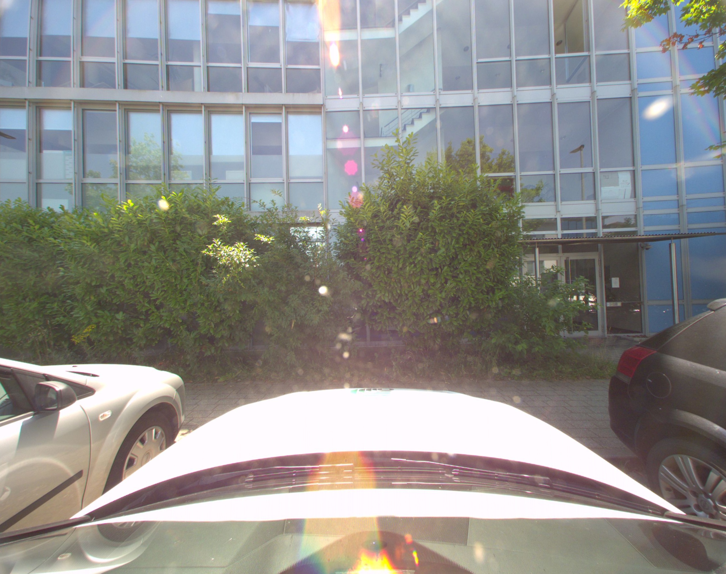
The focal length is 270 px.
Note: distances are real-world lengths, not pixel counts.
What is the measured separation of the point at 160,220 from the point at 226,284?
1.72 m

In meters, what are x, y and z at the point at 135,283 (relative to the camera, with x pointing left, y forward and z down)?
(3.62, 4.22, -0.03)

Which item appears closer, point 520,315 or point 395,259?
point 395,259

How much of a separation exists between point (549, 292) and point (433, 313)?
2213 millimetres

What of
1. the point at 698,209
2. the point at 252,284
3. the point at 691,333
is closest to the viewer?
the point at 691,333

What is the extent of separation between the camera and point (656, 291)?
27.2 ft

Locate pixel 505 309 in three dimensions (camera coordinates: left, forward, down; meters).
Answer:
(-2.60, 5.16, 0.46)

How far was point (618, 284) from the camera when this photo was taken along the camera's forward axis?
27.3ft

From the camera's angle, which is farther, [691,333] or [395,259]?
[395,259]

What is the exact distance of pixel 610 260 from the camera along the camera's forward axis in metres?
9.42

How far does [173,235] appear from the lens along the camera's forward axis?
4.27 meters

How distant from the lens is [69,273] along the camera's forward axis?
4.78 m

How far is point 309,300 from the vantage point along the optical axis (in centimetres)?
422

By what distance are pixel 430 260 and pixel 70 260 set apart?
637 cm

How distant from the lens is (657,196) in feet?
27.2

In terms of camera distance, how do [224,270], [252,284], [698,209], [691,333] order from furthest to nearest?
[698,209] → [224,270] → [252,284] → [691,333]

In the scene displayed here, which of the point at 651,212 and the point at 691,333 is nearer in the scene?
the point at 691,333

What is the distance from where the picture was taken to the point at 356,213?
16.4 ft

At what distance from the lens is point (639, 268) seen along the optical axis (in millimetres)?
8323

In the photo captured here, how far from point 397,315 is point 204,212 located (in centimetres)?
358

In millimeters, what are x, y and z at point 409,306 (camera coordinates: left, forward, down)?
(-667, 4385, 334)

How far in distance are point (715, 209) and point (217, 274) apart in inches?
534

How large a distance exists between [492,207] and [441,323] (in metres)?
2.09
